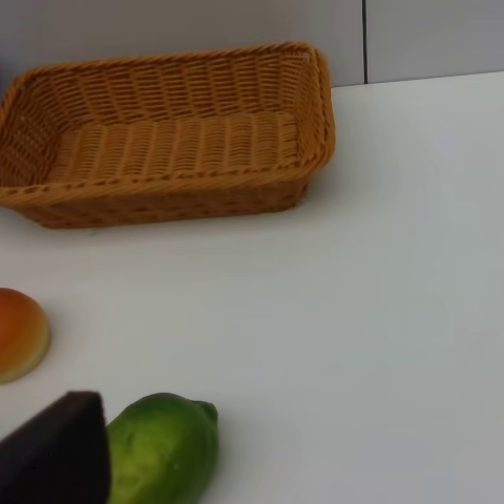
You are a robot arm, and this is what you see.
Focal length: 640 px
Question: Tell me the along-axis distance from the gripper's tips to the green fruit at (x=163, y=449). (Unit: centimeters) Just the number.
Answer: 17.8

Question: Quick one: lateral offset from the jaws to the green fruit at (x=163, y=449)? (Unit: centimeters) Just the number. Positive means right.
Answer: -8.2

